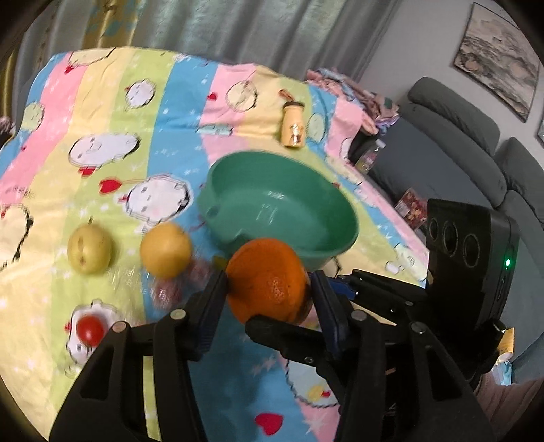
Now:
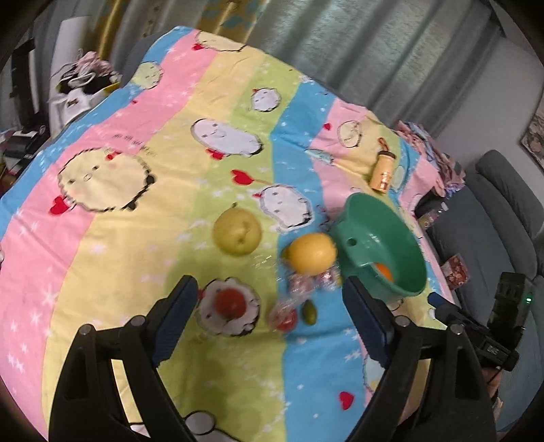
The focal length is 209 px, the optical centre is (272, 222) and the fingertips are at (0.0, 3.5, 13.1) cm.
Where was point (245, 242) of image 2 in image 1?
[86, 260]
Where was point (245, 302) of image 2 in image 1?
[103, 327]
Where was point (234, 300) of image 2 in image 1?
[88, 328]
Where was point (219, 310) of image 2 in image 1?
[81, 341]
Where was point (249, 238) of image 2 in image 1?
[87, 254]
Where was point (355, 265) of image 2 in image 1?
[225, 239]
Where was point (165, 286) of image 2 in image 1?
[45, 324]
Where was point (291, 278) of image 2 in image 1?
[156, 285]
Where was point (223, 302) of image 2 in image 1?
[78, 332]
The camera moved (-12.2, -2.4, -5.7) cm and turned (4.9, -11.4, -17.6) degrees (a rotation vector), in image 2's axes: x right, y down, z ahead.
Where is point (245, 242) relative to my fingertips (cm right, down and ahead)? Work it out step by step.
Match in image 1: (86, 260)
Lens distortion: too large to triangulate
Estimated depth ≈ 22.5 cm
Right of the camera = (x − centre x) × depth ÷ focal length = (245 − 272) × 22.5 ÷ 209 = -2.9 cm
Down from the camera = (y − centre y) × depth ÷ focal length = (242 − 222) × 22.5 ÷ 209 = 2.2 cm
Offset = (right, down, depth) − fingertips = (-2.9, 2.2, 22.5) − (0.0, 3.5, 13.1) = (-2.9, -1.3, 9.4) cm
Is that point where the fingertips would close? no
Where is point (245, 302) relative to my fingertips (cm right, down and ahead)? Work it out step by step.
Match in image 1: (103, 327)
Lens distortion: too large to triangulate
Estimated depth ≈ 20.2 cm
Right of the camera ≈ -2.8 cm
Down from the camera ≈ 8.2 cm
Offset = (right, down, depth) − fingertips = (-2.8, 8.2, 20.2) − (0.0, 3.5, 13.1) = (-2.8, 4.7, 7.1) cm
Is that point where the fingertips would close? no
